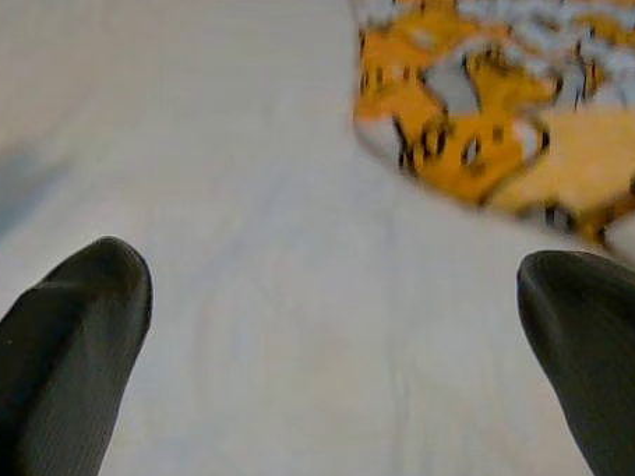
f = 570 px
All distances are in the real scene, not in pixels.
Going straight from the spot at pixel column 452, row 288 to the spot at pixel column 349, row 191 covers 113 millimeters.
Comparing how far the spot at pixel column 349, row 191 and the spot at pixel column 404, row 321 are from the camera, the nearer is the spot at pixel column 404, row 321.
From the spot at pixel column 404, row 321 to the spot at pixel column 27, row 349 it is 265 millimeters.
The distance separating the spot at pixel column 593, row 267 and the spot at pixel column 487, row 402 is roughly 206 millimeters.
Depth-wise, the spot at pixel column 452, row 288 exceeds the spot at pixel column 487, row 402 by 57 millimeters.
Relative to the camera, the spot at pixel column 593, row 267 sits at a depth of 89 millimeters.
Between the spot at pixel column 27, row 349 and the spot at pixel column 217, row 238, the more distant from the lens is the spot at pixel column 217, row 238.
